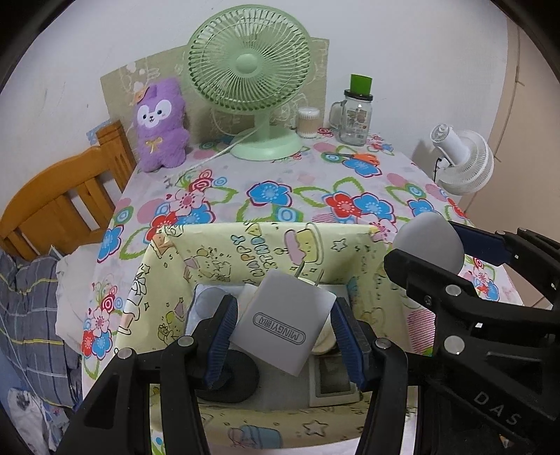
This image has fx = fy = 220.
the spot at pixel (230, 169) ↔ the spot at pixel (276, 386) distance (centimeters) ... 38
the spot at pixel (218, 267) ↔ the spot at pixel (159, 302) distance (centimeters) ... 7
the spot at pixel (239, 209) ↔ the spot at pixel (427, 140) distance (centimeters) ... 85
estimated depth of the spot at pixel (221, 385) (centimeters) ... 15
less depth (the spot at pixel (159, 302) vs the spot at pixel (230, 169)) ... spot at pixel (159, 302)
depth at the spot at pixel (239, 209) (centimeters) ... 32
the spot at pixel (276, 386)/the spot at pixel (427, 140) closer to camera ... spot at pixel (276, 386)
